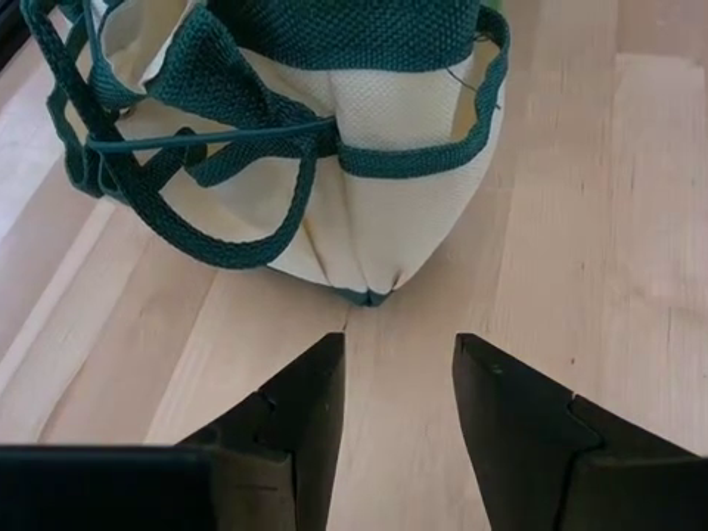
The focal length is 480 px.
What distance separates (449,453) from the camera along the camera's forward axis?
195mm

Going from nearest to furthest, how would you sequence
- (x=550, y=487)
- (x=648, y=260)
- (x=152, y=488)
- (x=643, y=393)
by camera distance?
(x=152, y=488), (x=550, y=487), (x=643, y=393), (x=648, y=260)

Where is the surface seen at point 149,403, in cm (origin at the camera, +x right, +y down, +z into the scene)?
(-9.5, 6.4, 22.0)

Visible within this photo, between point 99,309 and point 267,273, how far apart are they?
0.091 m

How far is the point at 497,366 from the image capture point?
3.38 inches

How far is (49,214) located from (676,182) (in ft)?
1.141

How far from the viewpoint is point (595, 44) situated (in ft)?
0.961

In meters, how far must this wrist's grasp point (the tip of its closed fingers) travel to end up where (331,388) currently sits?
0.034

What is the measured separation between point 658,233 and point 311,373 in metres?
0.216

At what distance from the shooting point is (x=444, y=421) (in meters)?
0.201

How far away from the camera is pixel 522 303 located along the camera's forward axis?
0.725 feet

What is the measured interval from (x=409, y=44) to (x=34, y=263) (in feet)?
0.828

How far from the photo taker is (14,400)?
0.751 feet

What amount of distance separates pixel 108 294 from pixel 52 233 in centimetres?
6.1

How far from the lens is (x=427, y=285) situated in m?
0.231

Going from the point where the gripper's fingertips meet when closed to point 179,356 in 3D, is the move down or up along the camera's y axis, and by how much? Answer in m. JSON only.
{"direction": "down", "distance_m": 0.024}

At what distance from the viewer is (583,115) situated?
26.8 cm

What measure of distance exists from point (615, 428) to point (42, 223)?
312mm

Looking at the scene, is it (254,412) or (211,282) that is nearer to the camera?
(254,412)

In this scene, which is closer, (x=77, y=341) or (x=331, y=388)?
(x=331, y=388)

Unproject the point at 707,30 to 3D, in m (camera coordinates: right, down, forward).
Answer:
(0.214, -0.143, 0.287)

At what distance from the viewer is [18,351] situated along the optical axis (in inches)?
9.49

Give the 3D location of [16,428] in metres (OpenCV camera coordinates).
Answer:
(-0.159, 0.077, 0.222)

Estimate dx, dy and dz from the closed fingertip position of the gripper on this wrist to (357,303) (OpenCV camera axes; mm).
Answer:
(-8, -2, 118)

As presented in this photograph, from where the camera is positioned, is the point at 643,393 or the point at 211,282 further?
the point at 211,282

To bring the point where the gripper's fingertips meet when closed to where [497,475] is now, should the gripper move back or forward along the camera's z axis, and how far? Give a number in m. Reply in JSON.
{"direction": "back", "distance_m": 0.029}

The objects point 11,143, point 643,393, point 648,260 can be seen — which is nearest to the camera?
point 643,393
